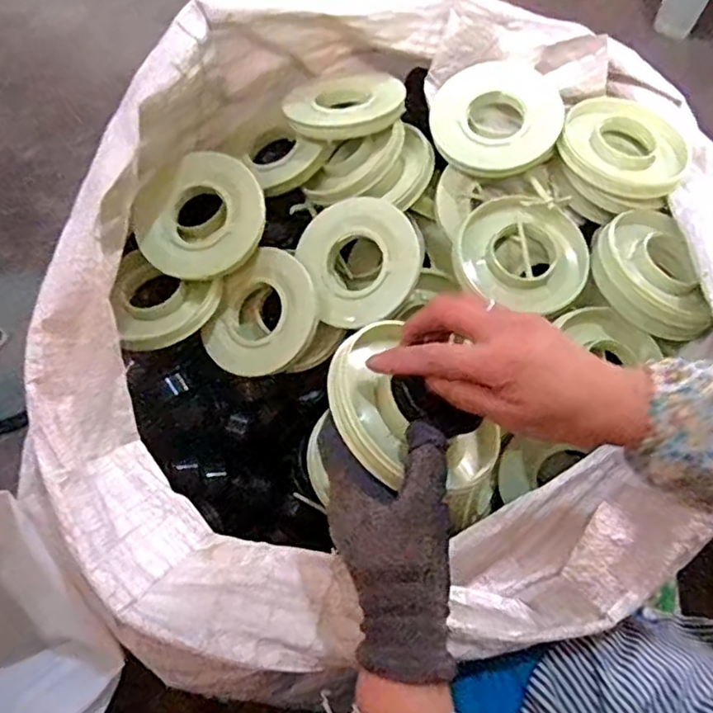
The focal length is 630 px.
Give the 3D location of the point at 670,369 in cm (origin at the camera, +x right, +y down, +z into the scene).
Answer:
(18.8, 0.8, 37.9)

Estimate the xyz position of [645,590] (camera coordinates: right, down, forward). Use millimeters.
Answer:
(206, 167, 451)

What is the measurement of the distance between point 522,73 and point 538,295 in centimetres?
24.3

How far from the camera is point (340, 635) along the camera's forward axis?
431 millimetres

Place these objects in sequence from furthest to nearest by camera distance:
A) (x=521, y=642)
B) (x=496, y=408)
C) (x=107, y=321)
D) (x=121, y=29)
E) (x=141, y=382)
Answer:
(x=121, y=29) > (x=141, y=382) > (x=107, y=321) > (x=521, y=642) > (x=496, y=408)

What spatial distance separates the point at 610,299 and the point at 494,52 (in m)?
0.302

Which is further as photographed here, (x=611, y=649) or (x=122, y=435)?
(x=122, y=435)

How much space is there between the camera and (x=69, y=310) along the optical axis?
0.472m

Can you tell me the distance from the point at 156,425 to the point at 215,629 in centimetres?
23.6

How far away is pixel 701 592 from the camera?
2.628 feet

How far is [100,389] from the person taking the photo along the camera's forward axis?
51.6 cm

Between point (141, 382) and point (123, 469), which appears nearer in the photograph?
point (123, 469)

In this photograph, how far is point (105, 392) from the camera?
0.520 meters

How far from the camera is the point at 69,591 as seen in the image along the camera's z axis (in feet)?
1.624

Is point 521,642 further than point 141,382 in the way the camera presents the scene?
No

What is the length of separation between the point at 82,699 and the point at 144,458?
19.8 centimetres

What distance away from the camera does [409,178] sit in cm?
68.4

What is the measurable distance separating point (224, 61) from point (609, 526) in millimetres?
561

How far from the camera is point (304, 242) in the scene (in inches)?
25.14

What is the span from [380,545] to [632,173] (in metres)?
0.469

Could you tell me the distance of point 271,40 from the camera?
0.650 meters

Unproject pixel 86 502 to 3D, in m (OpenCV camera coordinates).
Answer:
(-0.198, 0.107, 0.464)

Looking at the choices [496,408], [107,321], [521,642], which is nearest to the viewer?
[496,408]
